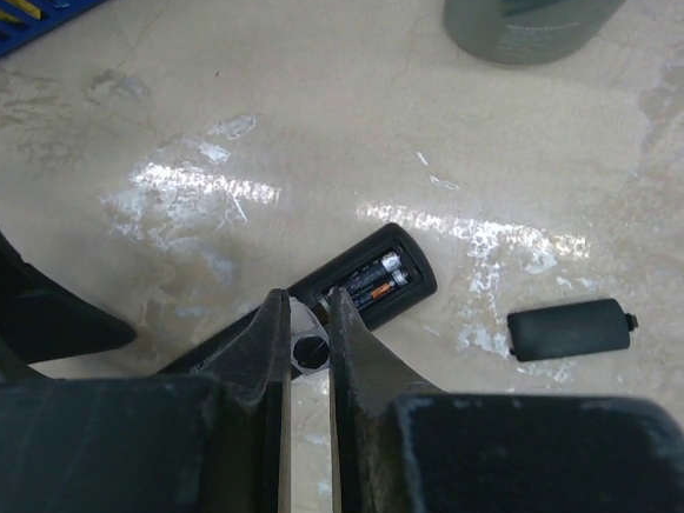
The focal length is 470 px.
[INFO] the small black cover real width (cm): 2.6
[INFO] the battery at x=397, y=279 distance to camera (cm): 25.3
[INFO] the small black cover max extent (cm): 6.2
